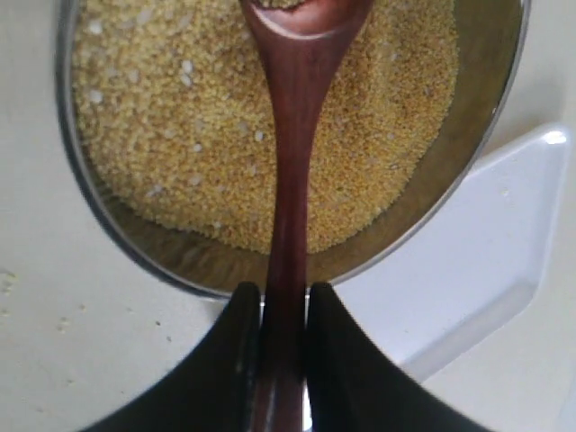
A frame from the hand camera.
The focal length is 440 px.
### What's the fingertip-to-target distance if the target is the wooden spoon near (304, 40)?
It measures 0.072 meters.

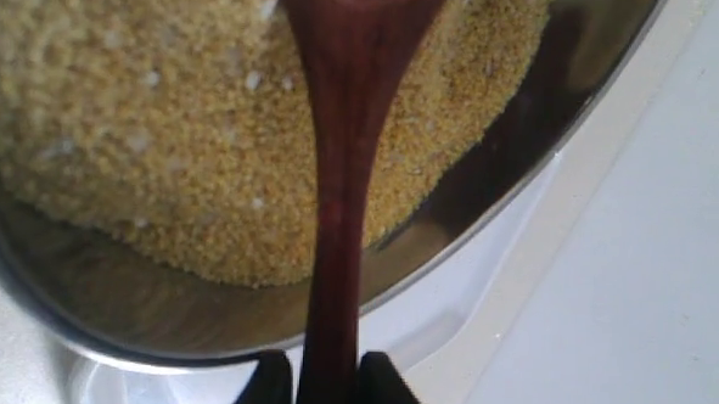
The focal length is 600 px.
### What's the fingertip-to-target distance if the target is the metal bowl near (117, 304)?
It measures 0.047 meters.

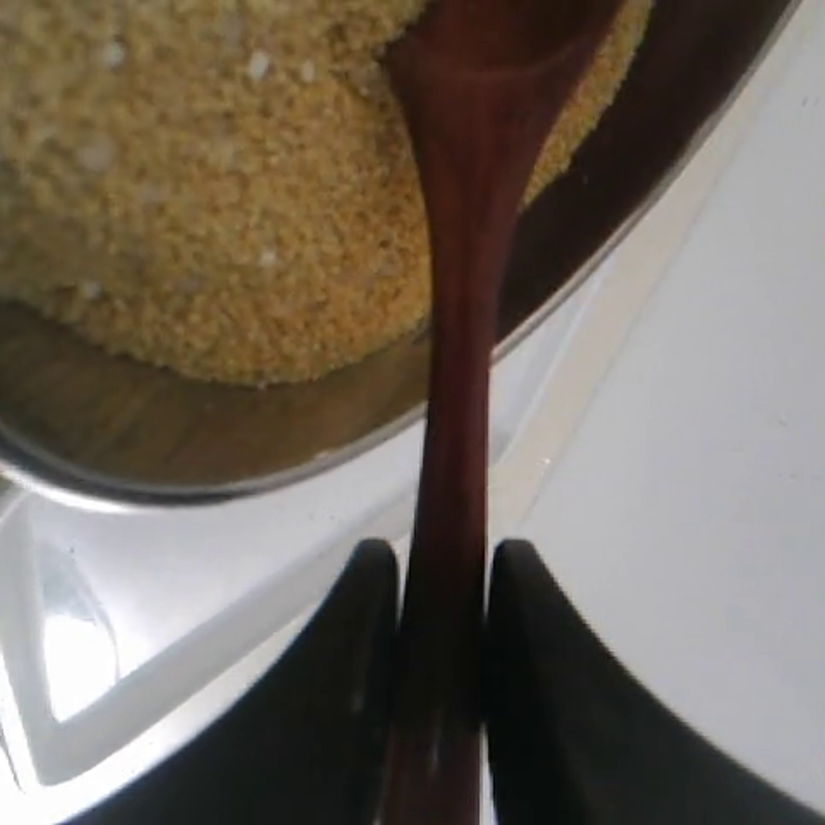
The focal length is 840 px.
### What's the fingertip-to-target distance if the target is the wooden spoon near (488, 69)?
It measures 0.073 meters.

